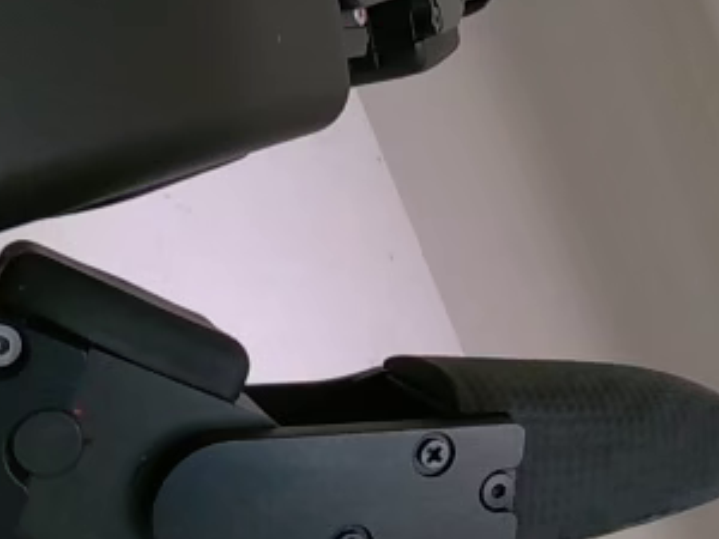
Q: Is it the spot at pixel (514, 94) or the spot at pixel (382, 315) that's closer to the camera?
A: spot at pixel (382, 315)
Q: So how far away from us is the spot at pixel (667, 130) in this picture (cm)? A rough figure will do. Digits only.
A: 52
Q: Depth comparison between the spot at pixel (77, 235) and the spot at pixel (478, 338): which is farther?
A: spot at pixel (478, 338)
Q: What is the depth value of the spot at pixel (494, 238) (cm)? A rough figure will do. Digits only.
A: 55
Q: How far away does the spot at pixel (566, 262) sit from the point where this was shot (cm)? A rough figure will do. Digits only.
A: 55
Q: Distance from the spot at pixel (77, 235) to the spot at pixel (566, 262) (cm)? A rough figure will do. Digits only.
A: 36
